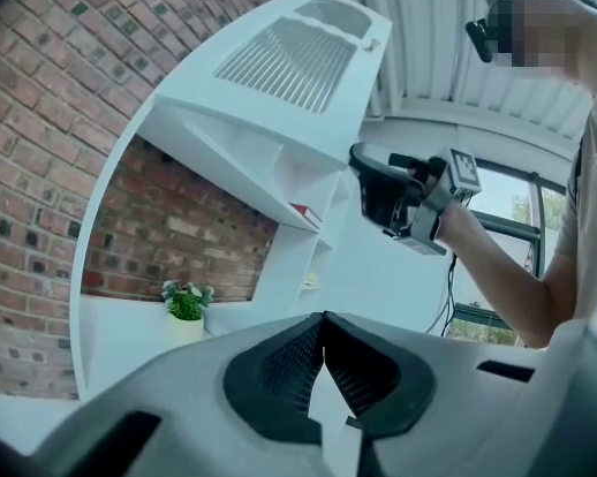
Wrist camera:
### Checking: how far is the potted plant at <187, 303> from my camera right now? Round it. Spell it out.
eighteen inches

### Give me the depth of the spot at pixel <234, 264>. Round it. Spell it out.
thirty-two inches

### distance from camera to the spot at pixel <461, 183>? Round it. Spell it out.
six inches

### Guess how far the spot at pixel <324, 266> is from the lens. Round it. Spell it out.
thirty-nine inches

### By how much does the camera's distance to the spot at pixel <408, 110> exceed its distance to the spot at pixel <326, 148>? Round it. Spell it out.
forty inches

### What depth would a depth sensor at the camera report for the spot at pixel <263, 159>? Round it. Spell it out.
sixteen inches

